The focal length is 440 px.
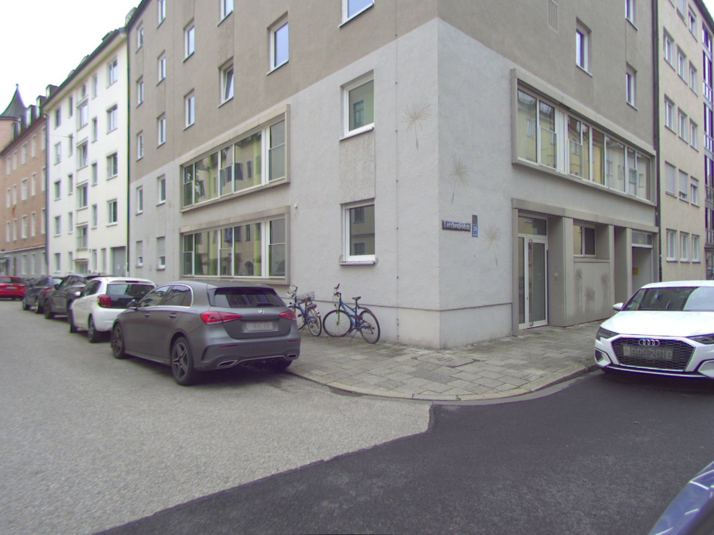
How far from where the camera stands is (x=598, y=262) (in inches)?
516

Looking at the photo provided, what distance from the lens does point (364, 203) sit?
10074mm

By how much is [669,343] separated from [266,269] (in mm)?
9958

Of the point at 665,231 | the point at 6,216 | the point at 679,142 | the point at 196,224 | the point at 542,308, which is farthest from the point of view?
the point at 6,216

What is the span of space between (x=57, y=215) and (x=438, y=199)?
115 feet

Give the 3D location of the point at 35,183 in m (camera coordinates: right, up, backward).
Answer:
(-27.96, 7.07, -37.82)

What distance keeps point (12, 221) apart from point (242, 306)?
5058cm

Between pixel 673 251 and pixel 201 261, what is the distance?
20433mm

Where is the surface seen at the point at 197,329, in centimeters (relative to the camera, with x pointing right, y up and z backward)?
(-212, -79, -585)

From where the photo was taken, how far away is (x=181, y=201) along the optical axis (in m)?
18.1

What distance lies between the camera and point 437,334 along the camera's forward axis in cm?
849

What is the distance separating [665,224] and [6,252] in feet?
184

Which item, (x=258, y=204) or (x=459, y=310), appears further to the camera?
(x=258, y=204)

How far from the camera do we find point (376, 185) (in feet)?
31.6

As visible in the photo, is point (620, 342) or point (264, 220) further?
point (264, 220)

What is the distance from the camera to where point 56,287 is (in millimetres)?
14756

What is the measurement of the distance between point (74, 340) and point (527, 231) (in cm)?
1175

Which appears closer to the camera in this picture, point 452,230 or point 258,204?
point 452,230

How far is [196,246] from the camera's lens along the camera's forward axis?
18.5 meters

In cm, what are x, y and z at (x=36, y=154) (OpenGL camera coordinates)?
(-2788, 950, -3778)

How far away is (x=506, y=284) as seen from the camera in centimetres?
999

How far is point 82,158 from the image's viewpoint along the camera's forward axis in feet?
99.4

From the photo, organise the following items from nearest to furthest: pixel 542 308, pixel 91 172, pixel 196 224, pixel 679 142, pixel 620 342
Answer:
1. pixel 620 342
2. pixel 542 308
3. pixel 196 224
4. pixel 679 142
5. pixel 91 172
